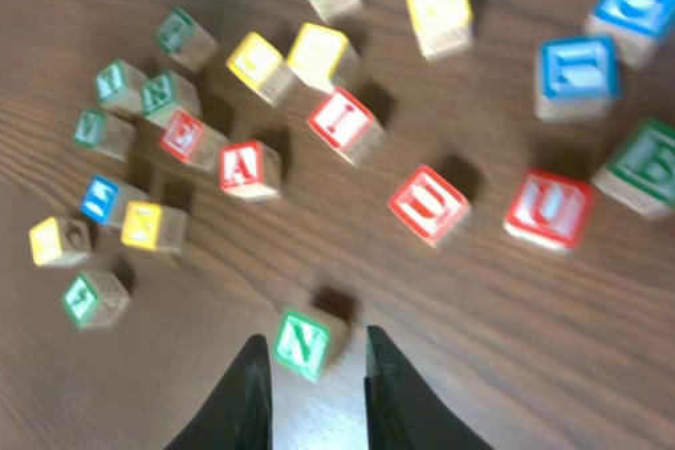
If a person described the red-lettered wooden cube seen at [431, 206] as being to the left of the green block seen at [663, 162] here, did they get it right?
yes
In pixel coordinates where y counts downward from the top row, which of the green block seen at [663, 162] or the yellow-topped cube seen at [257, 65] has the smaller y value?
the yellow-topped cube
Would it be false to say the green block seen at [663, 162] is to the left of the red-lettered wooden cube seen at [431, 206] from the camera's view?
yes
